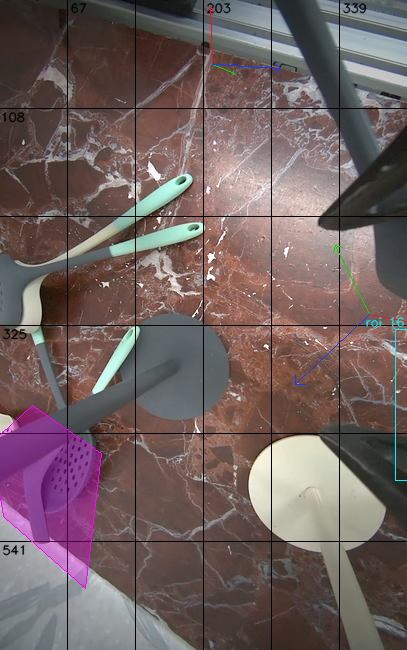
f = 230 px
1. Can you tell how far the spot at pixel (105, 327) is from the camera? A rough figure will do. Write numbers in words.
thirty-two centimetres
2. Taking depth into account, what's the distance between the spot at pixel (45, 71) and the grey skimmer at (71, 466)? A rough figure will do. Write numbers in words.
fifty-four centimetres
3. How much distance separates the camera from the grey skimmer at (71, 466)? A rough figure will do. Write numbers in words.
twenty-nine centimetres
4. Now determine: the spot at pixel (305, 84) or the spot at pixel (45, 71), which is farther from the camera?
the spot at pixel (45, 71)
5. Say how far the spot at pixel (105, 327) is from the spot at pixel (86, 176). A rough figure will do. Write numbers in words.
twenty-one centimetres
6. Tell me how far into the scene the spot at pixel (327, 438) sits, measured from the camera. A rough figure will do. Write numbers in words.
nine centimetres
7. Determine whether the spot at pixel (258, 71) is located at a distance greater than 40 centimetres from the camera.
nope
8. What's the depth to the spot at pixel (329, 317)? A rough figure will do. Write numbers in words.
twenty-six centimetres
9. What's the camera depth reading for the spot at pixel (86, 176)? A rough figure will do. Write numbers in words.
thirty-two centimetres
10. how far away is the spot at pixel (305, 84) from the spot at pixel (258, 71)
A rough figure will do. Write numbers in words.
five centimetres
